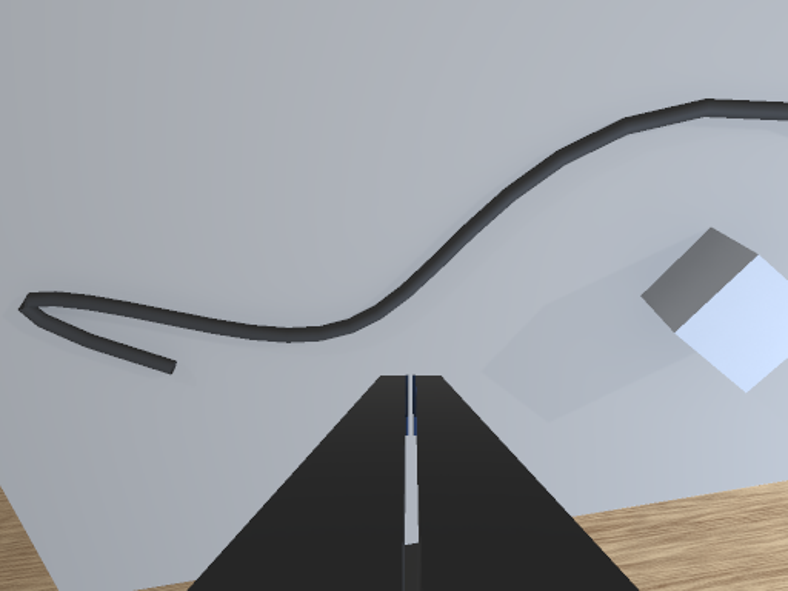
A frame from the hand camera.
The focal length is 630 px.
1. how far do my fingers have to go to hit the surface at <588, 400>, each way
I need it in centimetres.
right 7.6 centimetres / down 6.5 centimetres / forward 10.7 centimetres
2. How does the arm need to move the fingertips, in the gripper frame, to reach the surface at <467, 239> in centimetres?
right 2.2 centimetres / up 0.6 centimetres / forward 10.2 centimetres
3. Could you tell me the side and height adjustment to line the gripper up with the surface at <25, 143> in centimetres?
left 14.6 centimetres / up 4.0 centimetres
